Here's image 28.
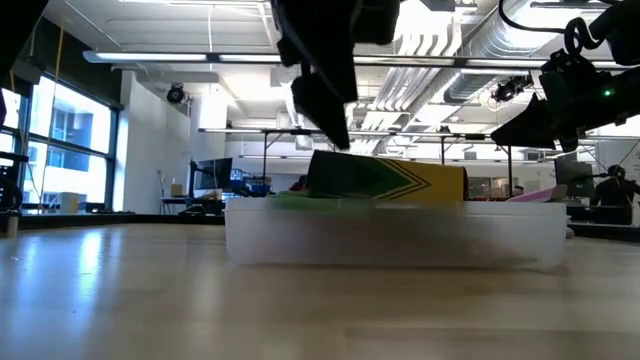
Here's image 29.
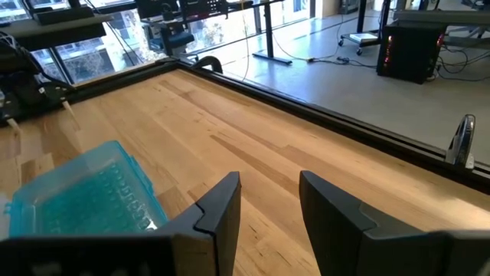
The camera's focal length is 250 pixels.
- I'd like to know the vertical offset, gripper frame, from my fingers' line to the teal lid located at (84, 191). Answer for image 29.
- Down 13.2 centimeters.
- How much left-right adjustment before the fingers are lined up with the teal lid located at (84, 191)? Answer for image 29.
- Left 23.9 centimeters.
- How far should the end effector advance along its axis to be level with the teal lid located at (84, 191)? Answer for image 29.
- Around 19.6 centimeters.
